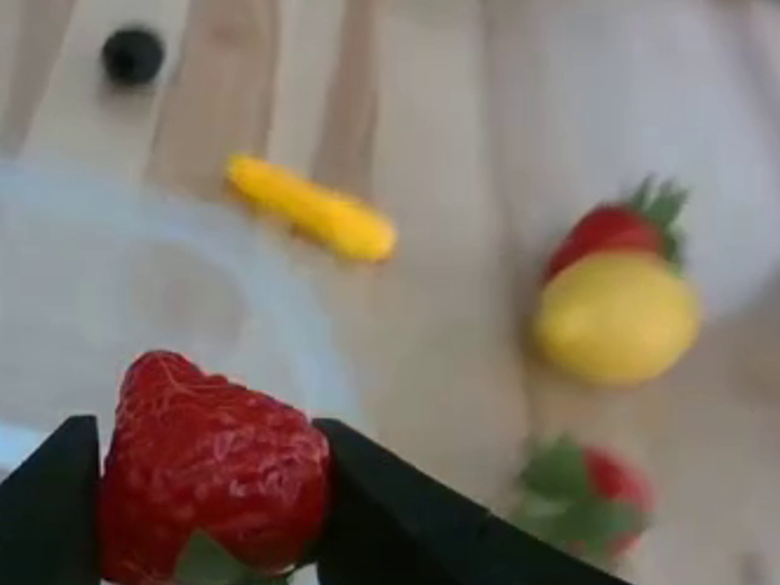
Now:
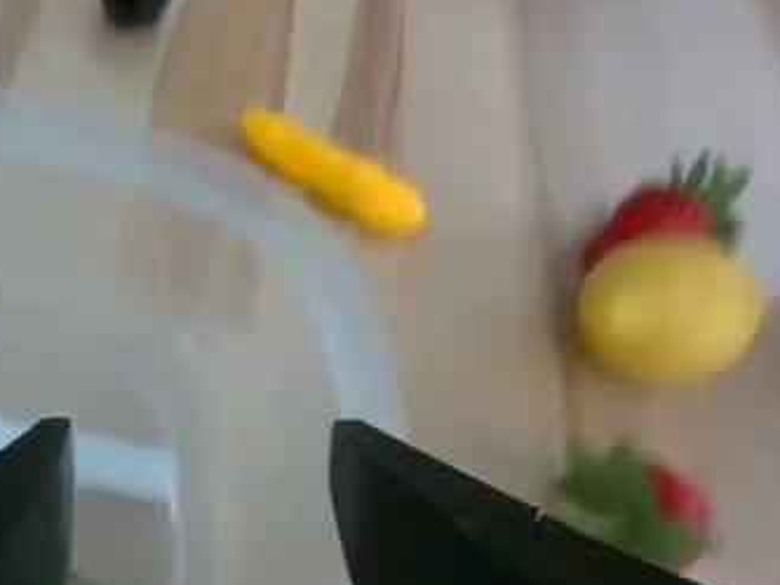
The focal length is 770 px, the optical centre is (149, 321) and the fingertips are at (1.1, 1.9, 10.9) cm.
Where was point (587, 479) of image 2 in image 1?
[541, 471]
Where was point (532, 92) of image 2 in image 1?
[498, 126]
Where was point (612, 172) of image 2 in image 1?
[573, 194]
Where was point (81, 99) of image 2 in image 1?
[86, 154]
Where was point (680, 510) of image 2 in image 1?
[615, 494]
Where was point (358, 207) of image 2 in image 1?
[333, 239]
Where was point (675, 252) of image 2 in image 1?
[615, 268]
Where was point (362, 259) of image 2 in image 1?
[333, 288]
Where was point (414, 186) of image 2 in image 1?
[385, 218]
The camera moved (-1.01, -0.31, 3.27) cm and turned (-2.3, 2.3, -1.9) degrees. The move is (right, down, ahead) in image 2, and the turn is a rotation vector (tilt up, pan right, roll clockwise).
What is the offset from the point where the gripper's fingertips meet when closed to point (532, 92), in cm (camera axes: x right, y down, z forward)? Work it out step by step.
In image 1: (498, 126)
Lens distortion: small
Corrected for the turn = (498, 126) rotated by (2.3, -2.3, 1.9) degrees = (472, 108)
Parallax in x = 472 - 532 = -60 px
Pixels from centre = 472 - 149 = 323 px
Depth = (focal length * move right - pixels from centre * move ahead) / parallax = (770 * (-1.01) - 323 * 3.27) / (-60) = (-777.7 - 1056.21) / (-60) = -1833.91 / (-60) = 30.6 cm
Right of the camera = (x - centre x) * depth / focal length = (532 - 149) * 30.6 / 770 = 15.2 cm
Down from the camera = (y - centre y) * depth / focal length = (92 - 321) * 30.6 / 770 = -9.1 cm
From the fingertips = (right, down, depth) - fingertips = (15.2, -9.1, 30.6) - (1.1, 1.9, 10.9) = (14.1, -11.0, 19.7) cm
Would closing now pinch that exact spot? no
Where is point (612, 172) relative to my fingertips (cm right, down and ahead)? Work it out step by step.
In image 1: (573, 194)
Lens distortion: small
Corrected for the turn = (573, 194) rotated by (2.3, -2.3, 1.9) degrees = (541, 179)
Parallax in x = 541 - 612 = -71 px
Pixels from centre = 541 - 149 = 392 px
Depth = (focal length * move right - pixels from centre * move ahead) / parallax = (770 * (-1.01) - 392 * 3.27) / (-71) = (-777.7 - 1281.84) / (-71) = -2059.54 / (-71) = 29.0 cm
Right of the camera ≈ 17.6 cm
Down from the camera ≈ -5.7 cm
From the fingertips = (right, down, depth) - fingertips = (17.6, -5.7, 29.0) - (1.1, 1.9, 10.9) = (16.5, -7.6, 18.1) cm
Would closing now pinch that exact spot? no
